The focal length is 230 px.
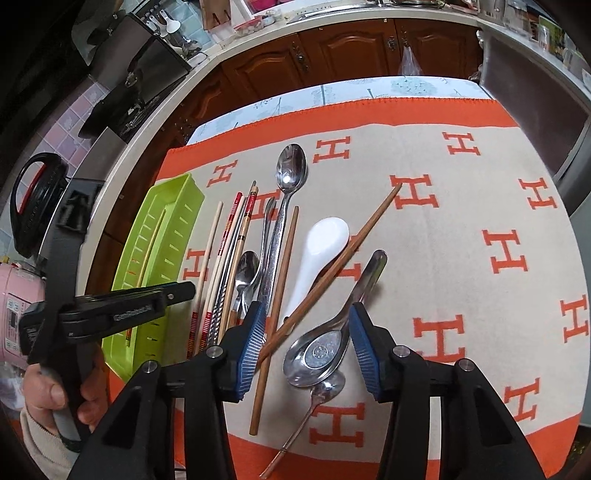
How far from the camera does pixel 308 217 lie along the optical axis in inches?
9.33

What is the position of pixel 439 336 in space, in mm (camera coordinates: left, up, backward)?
(-108, -67, -152)

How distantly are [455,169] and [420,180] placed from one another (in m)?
0.051

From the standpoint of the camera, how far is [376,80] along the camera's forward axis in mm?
328

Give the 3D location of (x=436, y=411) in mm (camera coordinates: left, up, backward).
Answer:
(-105, -126, -126)

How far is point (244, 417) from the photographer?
0.170 meters

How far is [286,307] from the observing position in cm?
20.4

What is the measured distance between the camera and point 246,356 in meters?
0.078

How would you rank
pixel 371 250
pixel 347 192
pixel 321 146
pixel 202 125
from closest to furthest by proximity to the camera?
pixel 371 250 < pixel 347 192 < pixel 321 146 < pixel 202 125

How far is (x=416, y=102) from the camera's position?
264mm

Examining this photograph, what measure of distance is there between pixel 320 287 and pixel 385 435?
143 mm

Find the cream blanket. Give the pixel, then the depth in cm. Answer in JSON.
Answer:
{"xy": [462, 222], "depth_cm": 18.1}

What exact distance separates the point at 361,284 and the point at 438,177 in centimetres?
15.5

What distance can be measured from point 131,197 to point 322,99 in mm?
477

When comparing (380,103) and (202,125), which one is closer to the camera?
(380,103)

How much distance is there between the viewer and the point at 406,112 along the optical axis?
0.854 feet

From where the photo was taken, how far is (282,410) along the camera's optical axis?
165 mm

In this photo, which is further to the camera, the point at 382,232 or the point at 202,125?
the point at 202,125
